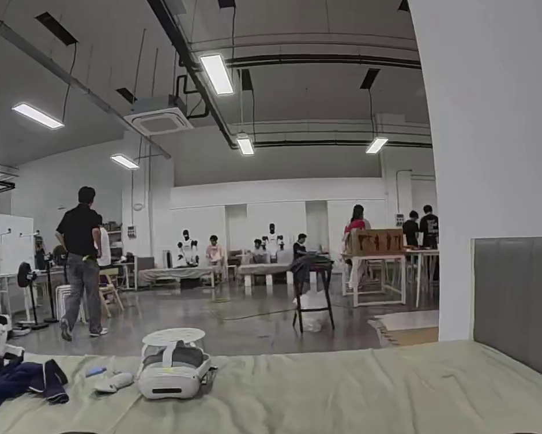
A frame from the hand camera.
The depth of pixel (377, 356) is 3.0 feet.
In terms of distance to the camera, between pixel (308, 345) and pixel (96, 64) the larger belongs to pixel (96, 64).
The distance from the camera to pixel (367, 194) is 22.7 feet.
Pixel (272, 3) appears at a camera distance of 16.6 feet.
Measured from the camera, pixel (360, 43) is 17.3 feet away.
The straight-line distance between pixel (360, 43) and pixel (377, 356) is 18.8 feet.
